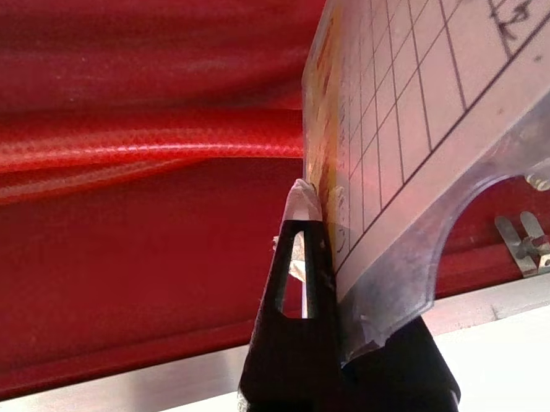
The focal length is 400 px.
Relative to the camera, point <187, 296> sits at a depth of 223 mm.
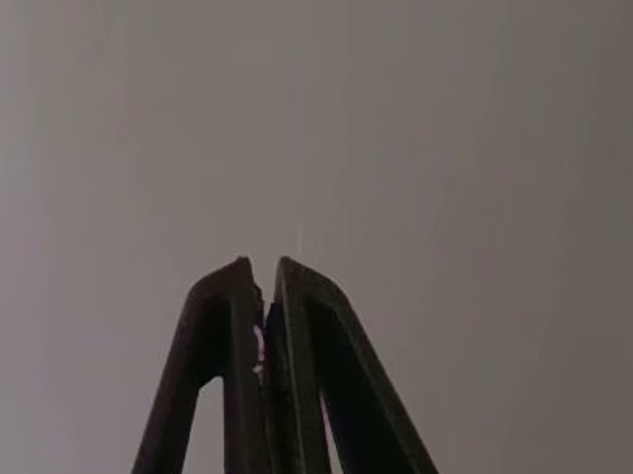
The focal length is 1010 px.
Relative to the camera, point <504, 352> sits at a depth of 709 mm.
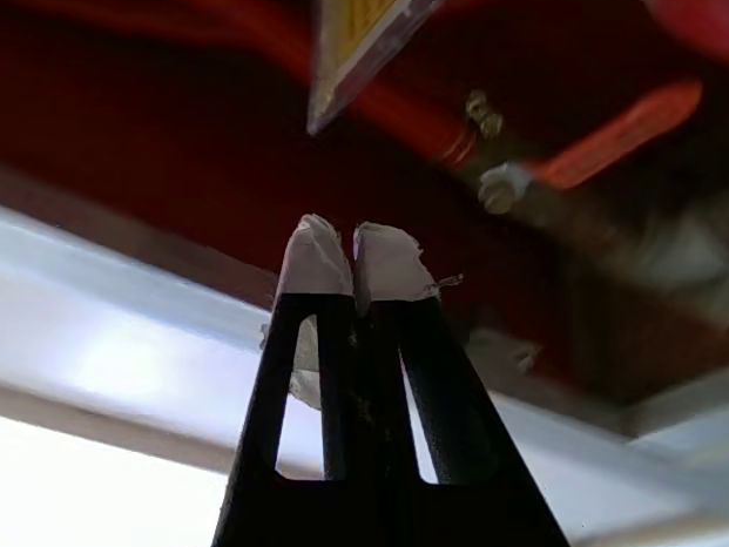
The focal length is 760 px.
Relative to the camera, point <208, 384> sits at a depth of 901 mm.
